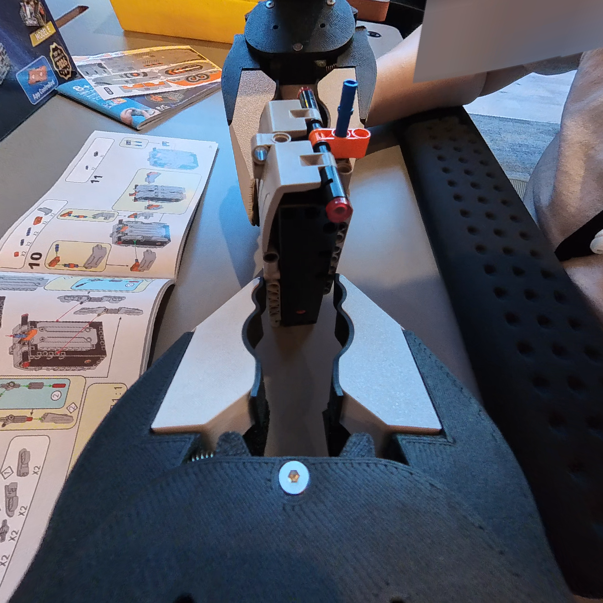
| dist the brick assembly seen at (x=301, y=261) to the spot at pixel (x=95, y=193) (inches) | 8.7 |
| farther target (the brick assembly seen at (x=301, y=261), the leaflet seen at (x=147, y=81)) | leaflet |
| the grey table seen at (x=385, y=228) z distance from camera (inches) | 9.4 |
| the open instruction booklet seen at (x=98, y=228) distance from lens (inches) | 7.7 |
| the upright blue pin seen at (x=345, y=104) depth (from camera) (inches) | 3.2 |
